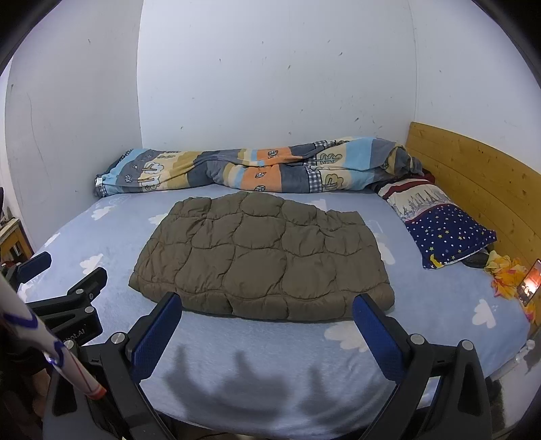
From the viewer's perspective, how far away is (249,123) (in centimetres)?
118.0

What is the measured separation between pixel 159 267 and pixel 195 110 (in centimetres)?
118.7

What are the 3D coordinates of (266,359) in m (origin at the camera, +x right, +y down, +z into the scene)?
(-0.001, 0.207, 0.295)

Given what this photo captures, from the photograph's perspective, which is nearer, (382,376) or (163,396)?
(163,396)

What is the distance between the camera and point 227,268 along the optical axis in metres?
0.357

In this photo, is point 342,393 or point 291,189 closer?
point 342,393

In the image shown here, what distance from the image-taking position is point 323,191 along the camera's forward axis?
871mm

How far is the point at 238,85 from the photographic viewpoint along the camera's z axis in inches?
40.96

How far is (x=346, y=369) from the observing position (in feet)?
0.883

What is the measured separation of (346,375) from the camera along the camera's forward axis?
0.260 m

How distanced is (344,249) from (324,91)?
1.109 metres

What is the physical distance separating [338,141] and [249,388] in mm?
1019

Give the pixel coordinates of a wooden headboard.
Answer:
(473, 183)

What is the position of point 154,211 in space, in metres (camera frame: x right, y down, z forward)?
(-0.437, -0.085, 0.725)

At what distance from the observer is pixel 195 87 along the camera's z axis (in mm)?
1043

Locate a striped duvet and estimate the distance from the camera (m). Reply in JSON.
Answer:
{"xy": [257, 169], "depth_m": 0.891}

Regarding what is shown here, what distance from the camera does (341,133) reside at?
116.4 cm

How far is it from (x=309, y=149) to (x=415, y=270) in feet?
2.420

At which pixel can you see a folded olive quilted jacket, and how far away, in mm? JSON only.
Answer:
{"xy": [260, 264], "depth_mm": 364}

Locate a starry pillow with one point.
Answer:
(446,234)

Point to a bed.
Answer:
[101, 264]
